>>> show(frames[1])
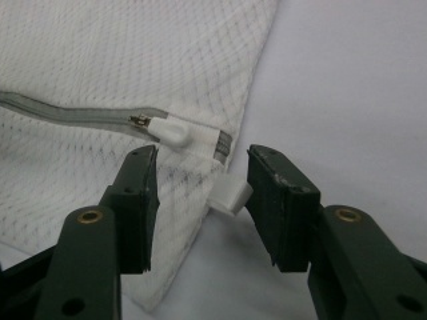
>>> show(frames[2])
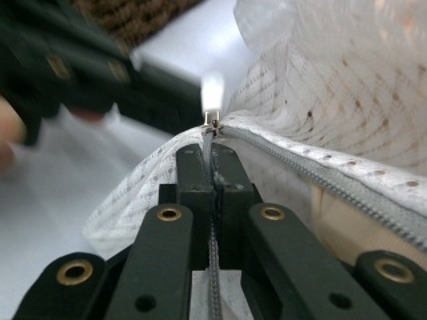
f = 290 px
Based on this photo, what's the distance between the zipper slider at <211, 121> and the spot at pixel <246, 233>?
approximately 5.4 cm
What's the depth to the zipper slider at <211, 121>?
approximately 11.7 cm
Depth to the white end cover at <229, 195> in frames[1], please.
approximately 9.4 cm
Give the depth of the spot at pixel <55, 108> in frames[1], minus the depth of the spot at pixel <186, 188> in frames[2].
8.6 cm
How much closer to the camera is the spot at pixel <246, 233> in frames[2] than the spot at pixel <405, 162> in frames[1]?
4.6 cm
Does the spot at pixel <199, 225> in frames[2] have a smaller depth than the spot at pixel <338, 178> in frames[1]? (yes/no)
yes
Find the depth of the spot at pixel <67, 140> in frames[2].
approximately 17.1 cm
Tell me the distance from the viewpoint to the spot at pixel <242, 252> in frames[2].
approximately 8.0 cm
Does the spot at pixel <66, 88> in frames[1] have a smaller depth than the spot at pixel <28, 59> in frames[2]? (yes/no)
no
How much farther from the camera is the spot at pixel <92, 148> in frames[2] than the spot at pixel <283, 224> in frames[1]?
9.0 cm
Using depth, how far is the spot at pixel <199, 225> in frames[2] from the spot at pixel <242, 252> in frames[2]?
approximately 1.4 cm
